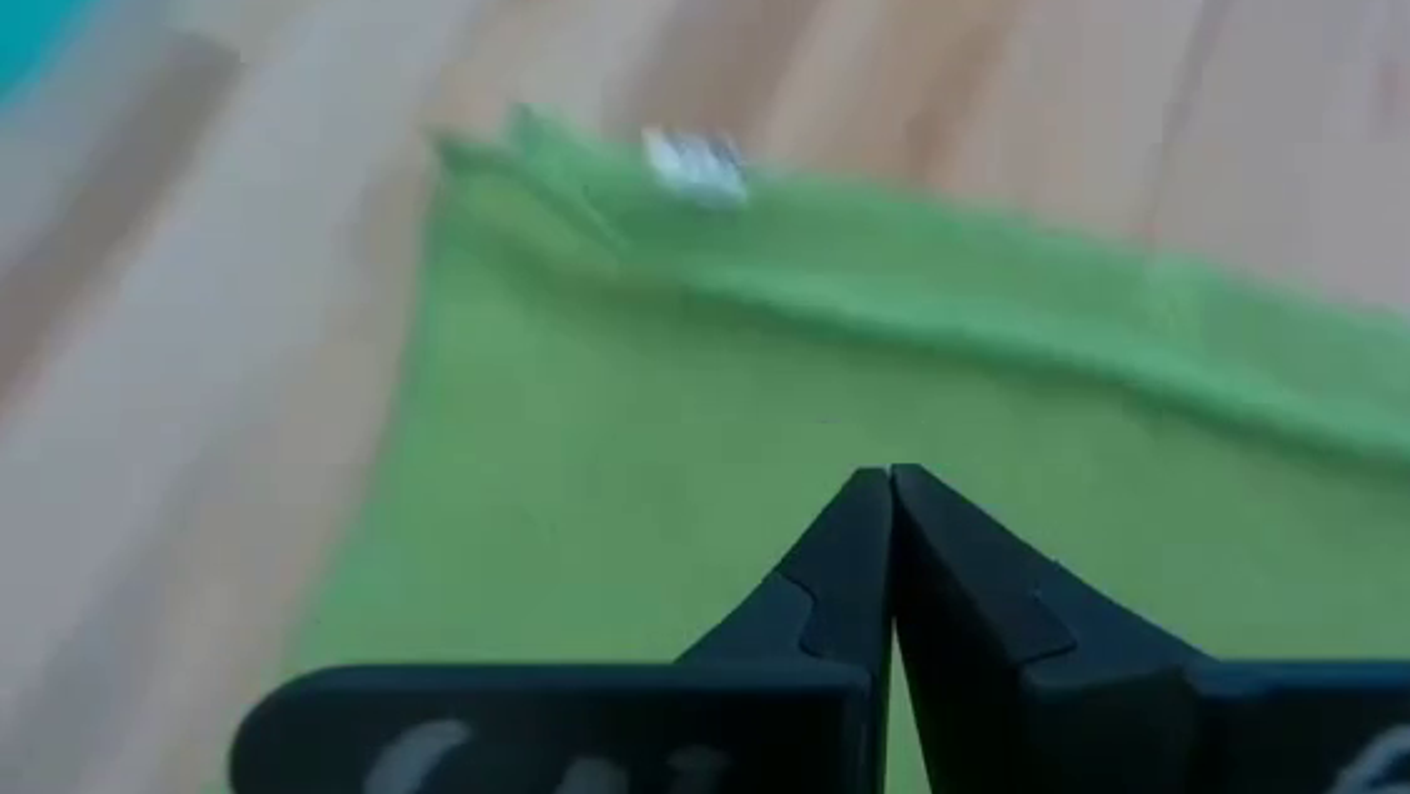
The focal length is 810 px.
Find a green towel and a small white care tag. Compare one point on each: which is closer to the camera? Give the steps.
Green towel: at (1306, 469), depth ≈ 16.6 cm
Small white care tag: at (692, 161), depth ≈ 19.6 cm
Compare the depths: 16.6 < 19.6
Closer to the camera: green towel
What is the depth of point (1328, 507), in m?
0.164
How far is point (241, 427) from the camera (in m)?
0.180
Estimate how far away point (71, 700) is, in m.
0.162
